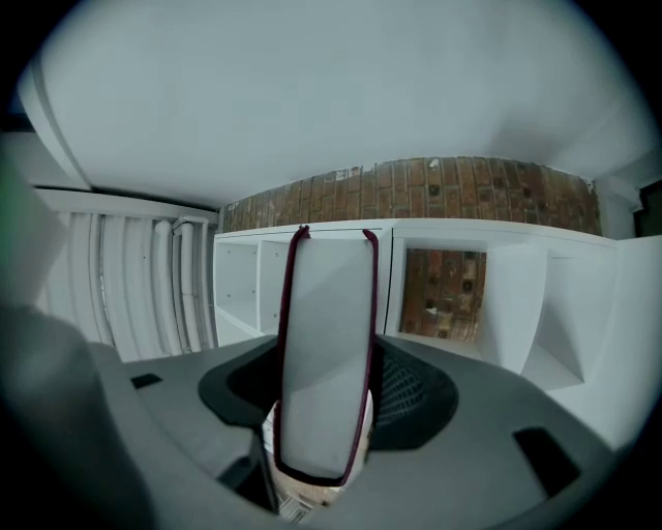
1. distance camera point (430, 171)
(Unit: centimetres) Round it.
45 centimetres
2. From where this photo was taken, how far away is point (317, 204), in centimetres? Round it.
68 centimetres
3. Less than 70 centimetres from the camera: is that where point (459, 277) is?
yes
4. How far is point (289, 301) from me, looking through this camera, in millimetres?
78 millimetres
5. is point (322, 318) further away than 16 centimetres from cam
no
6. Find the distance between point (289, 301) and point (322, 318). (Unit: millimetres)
19 millimetres
